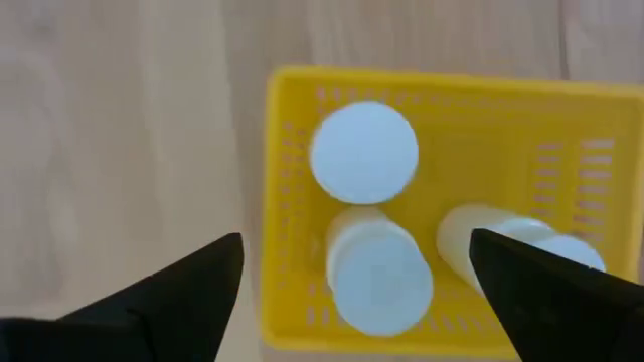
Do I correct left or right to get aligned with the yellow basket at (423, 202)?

right

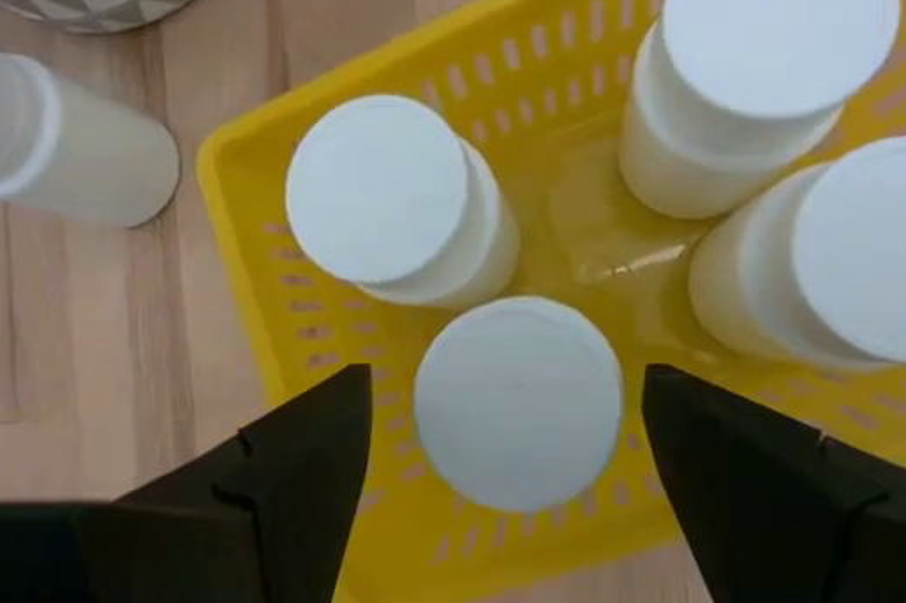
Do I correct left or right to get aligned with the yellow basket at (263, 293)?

left

